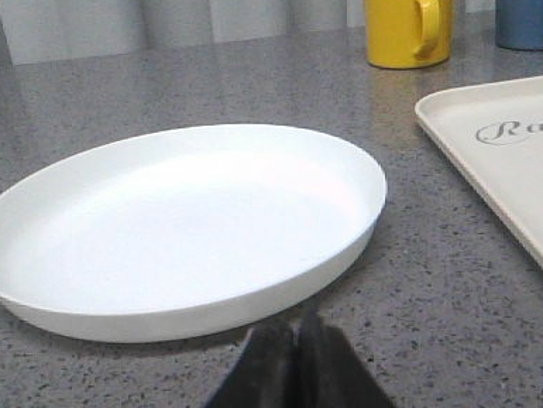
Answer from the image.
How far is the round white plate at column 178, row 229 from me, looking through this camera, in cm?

approx. 33.7 cm

